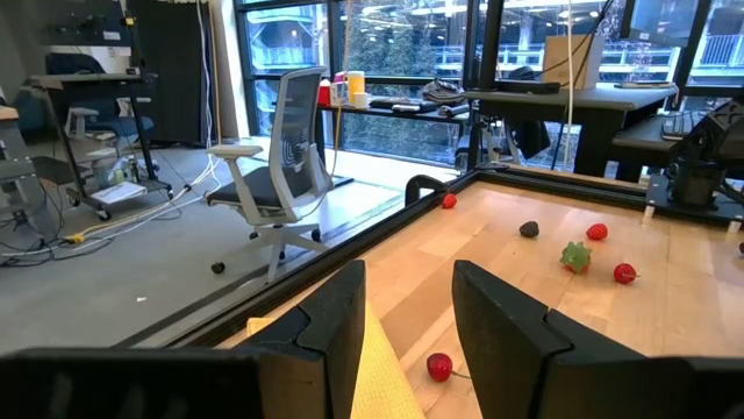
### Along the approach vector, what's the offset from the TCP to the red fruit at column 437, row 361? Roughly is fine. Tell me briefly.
Approximately 16 cm.

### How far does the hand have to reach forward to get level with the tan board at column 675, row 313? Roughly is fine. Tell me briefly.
Approx. 24 cm.

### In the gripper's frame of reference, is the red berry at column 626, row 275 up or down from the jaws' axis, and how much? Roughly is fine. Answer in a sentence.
The TCP, moving up or down in the tool frame to center on the red berry at column 626, row 275, needs to go 17 cm down.

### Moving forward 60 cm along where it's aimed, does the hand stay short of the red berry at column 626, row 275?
No.

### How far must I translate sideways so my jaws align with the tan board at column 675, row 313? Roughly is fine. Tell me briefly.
Best guess: 31 cm to the right.

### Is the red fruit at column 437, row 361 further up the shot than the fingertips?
No.

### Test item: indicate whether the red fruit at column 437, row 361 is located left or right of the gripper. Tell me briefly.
Right, as far as I can tell.

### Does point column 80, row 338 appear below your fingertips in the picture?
Yes.

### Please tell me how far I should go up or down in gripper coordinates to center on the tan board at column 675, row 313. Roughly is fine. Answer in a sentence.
The up/down move of the end effector in its own frame that lines it up with the tan board at column 675, row 313 is 18 cm down.

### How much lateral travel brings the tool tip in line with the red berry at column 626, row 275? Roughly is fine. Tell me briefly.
Estimate: 29 cm to the right.

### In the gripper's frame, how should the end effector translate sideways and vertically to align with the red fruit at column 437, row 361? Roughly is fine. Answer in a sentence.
Move the gripper 4 cm to the right and 17 cm down.

